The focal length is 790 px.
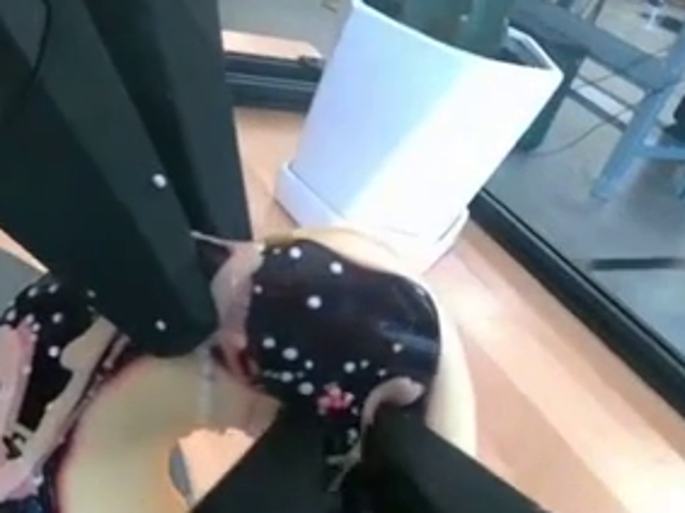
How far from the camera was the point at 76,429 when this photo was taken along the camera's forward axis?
0.11 m

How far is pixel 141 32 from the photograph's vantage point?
0.10 m

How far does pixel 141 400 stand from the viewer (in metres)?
0.11

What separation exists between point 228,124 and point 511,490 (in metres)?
0.06

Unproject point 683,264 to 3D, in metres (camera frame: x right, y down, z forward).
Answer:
(1.306, 0.040, 3.185)

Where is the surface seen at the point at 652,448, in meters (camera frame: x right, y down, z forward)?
(0.164, 0.103, 0.430)

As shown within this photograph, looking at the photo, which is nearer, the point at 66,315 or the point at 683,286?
the point at 66,315

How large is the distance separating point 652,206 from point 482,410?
11.325 ft

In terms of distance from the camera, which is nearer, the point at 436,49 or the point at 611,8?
the point at 436,49

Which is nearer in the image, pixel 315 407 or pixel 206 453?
pixel 315 407

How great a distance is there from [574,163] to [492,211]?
3294mm

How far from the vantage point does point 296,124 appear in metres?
0.68

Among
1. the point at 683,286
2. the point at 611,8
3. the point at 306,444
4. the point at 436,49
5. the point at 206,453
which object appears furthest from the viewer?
the point at 611,8

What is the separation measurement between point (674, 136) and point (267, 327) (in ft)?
12.52

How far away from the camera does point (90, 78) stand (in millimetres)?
95

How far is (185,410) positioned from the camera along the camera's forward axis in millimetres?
111

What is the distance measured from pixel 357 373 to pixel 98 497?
0.153 feet

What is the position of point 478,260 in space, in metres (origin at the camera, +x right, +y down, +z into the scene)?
(0.092, 0.004, 0.562)

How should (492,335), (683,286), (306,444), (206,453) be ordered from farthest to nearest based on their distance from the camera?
1. (683,286)
2. (492,335)
3. (206,453)
4. (306,444)

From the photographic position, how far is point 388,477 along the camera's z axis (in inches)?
3.45

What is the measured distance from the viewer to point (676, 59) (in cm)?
329.3

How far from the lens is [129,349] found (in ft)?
0.36

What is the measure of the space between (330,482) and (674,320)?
2.87 meters
